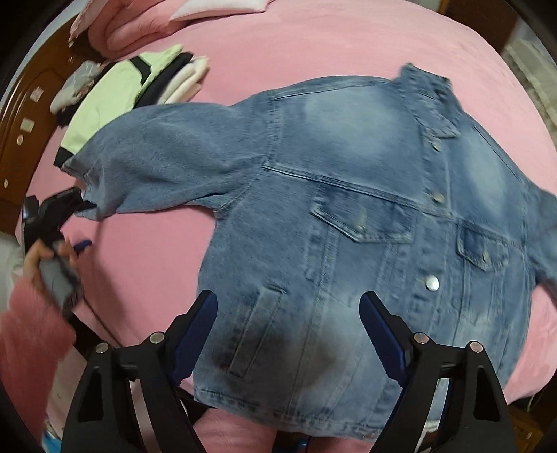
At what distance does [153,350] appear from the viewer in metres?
0.061

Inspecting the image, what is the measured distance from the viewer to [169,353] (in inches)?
2.46

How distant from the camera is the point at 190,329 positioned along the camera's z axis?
3.12 inches

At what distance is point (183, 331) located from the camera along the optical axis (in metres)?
0.075

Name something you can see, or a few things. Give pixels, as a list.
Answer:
- bed cover (146, 265)
- whole denim jacket (366, 227)

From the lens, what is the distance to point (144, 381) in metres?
0.046
